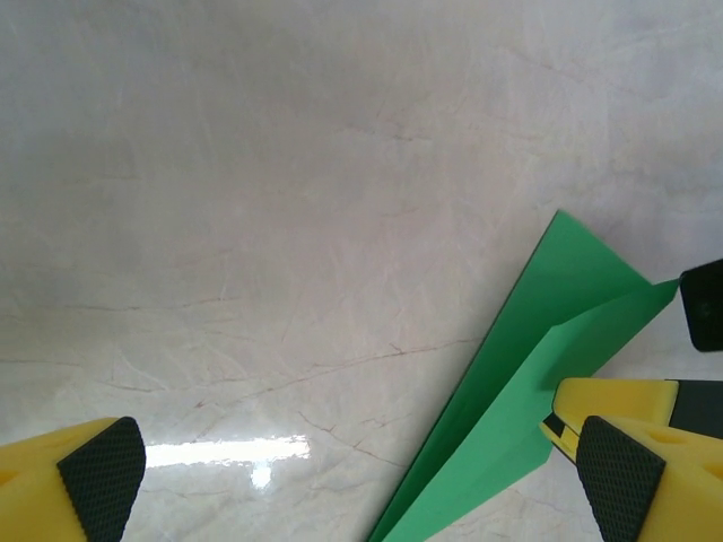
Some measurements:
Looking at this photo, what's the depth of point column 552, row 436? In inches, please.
about 8.2 inches
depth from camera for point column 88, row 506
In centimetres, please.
about 7.6 centimetres
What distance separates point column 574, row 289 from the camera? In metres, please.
about 0.210 metres
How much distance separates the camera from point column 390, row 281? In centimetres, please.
about 16.4 centimetres
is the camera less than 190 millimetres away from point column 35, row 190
yes
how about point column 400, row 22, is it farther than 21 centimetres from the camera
no
